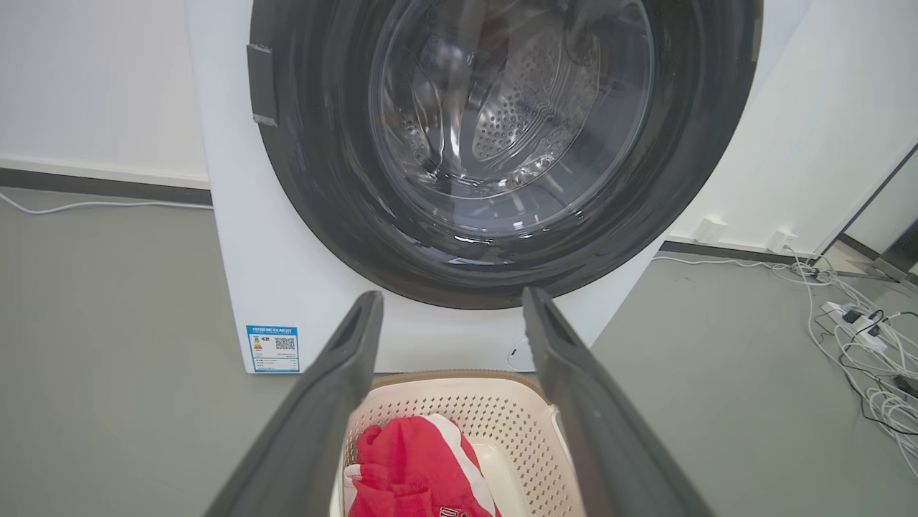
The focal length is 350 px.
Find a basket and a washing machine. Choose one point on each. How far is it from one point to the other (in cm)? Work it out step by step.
Basket: pixel (495, 404), depth: about 50.9 cm
Washing machine: pixel (463, 146), depth: about 40.3 cm
Gap in the image plane: about 35.2 cm
Depth gap = 50.9 - 40.3 = 10.6 cm
Distance = sqrt(gap in the image plane^2 + depth gap^2) = sqrt(35.2^2 + 10.6^2) = 36.8 cm
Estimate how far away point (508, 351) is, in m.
0.60
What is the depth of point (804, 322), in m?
0.98
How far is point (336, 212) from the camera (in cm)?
36.6
